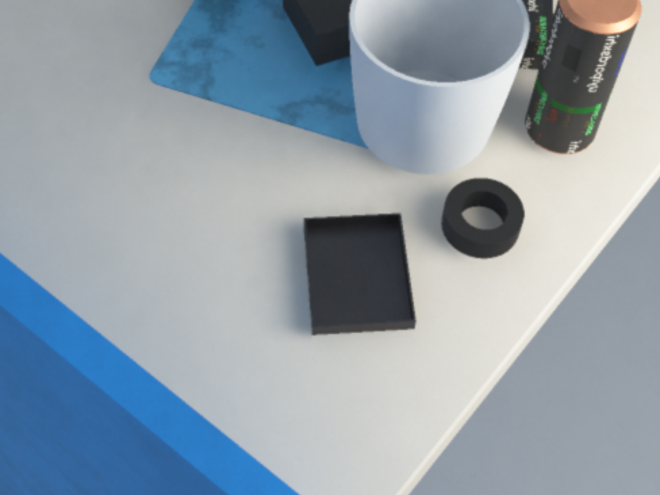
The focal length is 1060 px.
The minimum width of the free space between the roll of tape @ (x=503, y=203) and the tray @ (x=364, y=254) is 1.1 inches.
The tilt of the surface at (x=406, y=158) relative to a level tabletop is 83 deg.
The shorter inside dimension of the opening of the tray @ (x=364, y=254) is 2.5 inches.
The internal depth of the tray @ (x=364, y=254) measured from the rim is 0.4 inches.
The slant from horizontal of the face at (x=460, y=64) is 83 deg.
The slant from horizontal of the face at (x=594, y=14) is 1 deg.
